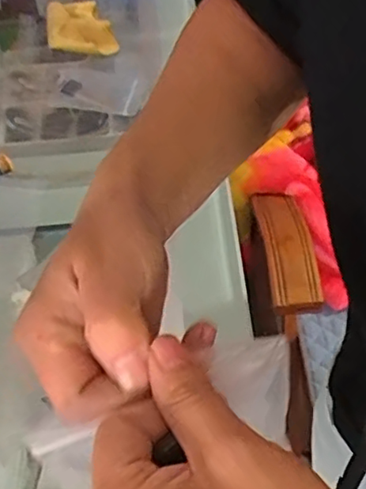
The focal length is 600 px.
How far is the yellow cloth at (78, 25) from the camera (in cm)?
66.8
